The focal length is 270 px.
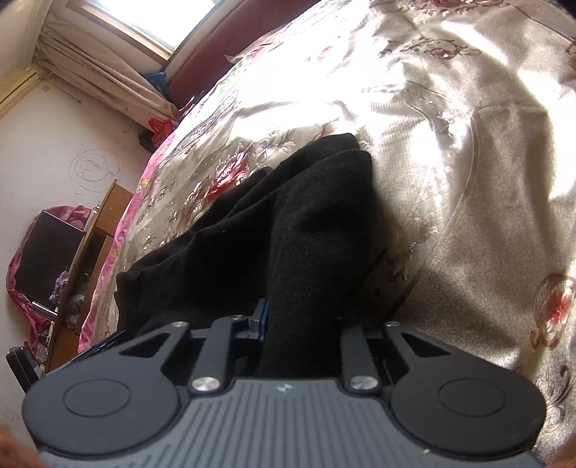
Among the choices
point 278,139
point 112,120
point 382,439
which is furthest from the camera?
point 112,120

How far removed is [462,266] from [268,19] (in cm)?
206.6

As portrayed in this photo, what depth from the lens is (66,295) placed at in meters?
1.118

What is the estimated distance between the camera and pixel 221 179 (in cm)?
39.0

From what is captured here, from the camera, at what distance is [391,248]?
14.6 centimetres

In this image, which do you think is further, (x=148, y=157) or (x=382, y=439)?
(x=148, y=157)

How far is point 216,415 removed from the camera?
0.149 ft

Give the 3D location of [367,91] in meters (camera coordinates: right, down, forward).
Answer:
(0.091, -0.165, 0.252)

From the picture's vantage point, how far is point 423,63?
21.2 cm

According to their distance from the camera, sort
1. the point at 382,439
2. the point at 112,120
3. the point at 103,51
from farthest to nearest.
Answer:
the point at 112,120
the point at 103,51
the point at 382,439

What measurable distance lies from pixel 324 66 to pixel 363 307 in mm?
394

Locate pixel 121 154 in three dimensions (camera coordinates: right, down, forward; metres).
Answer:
(-1.536, -0.821, 2.095)

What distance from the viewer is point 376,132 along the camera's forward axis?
0.663 ft

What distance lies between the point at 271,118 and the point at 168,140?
1135mm

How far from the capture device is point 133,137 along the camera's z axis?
223.0cm

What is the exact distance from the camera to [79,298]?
1.155 meters

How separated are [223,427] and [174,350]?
0.109 ft

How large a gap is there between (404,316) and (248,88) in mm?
606

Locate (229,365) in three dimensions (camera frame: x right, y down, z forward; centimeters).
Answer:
(-1.4, 3.2, 6.4)

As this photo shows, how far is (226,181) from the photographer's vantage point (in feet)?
1.230

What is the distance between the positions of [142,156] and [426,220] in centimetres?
272.9

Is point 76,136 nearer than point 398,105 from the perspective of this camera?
No

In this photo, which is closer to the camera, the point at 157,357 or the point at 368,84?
the point at 157,357
